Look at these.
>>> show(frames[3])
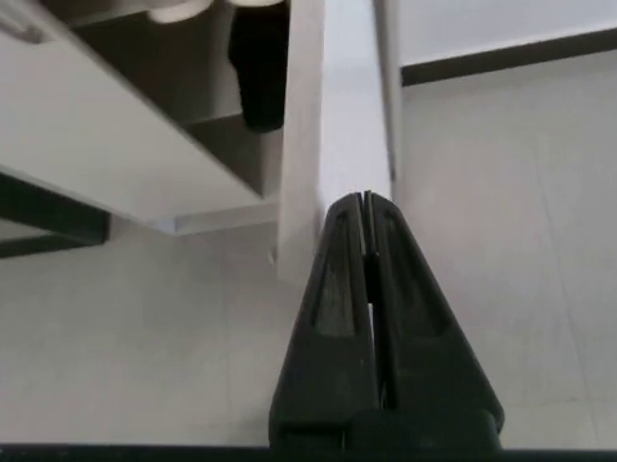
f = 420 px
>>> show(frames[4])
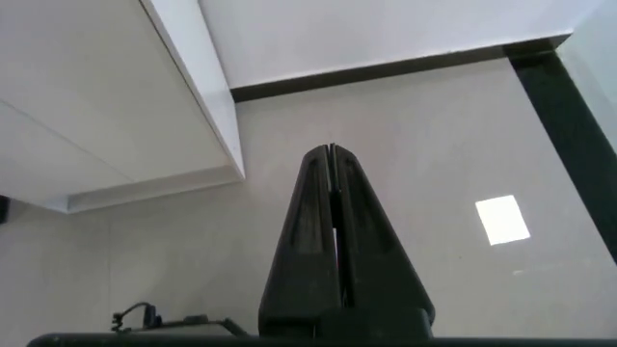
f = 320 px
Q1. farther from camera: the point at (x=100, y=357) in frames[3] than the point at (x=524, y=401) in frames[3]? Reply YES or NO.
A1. YES.

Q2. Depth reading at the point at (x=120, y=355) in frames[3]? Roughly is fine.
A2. It's 1049 mm away.

